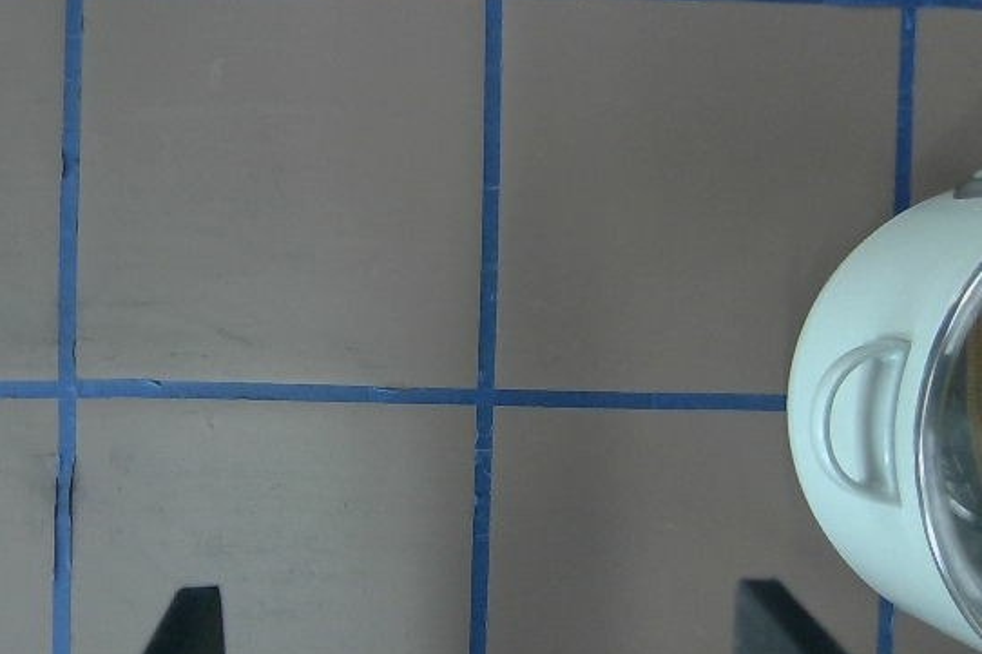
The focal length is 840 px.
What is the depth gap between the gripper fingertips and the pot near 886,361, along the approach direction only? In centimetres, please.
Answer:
22.0
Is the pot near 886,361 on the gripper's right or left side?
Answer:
right
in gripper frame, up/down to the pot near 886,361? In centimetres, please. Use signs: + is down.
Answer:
-0.7
